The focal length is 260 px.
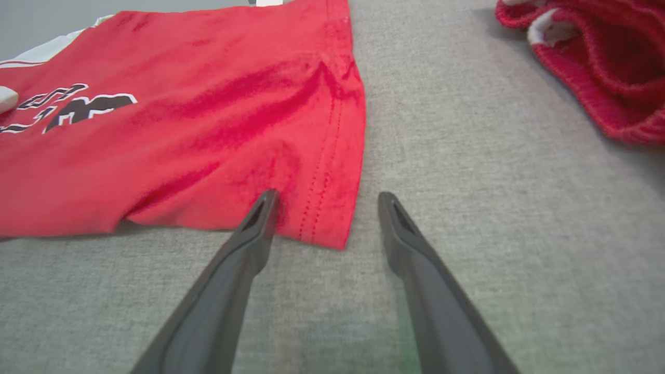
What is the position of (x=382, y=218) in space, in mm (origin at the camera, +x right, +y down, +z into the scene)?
(19, 13, 94)

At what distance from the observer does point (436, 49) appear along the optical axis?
15.6cm

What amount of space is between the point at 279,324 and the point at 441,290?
5.6 cm

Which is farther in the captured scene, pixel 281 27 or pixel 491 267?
pixel 281 27

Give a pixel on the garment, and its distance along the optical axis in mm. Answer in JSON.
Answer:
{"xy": [181, 130], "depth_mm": 133}

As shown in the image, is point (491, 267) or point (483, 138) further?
point (483, 138)

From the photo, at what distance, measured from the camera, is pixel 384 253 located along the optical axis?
0.095m

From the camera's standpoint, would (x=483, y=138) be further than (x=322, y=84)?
No

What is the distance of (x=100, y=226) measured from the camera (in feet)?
0.374

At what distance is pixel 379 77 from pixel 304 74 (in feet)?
0.143

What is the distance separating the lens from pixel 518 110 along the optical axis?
0.121 m

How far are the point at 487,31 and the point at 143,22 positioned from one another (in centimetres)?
28.0

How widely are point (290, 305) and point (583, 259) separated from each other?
105 mm

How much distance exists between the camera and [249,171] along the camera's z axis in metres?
0.116

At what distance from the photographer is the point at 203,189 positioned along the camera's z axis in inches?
4.45

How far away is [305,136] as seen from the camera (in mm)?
123

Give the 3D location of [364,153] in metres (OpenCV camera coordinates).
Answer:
(0.016, -0.014, 0.119)

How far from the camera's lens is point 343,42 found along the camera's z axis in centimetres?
16.5
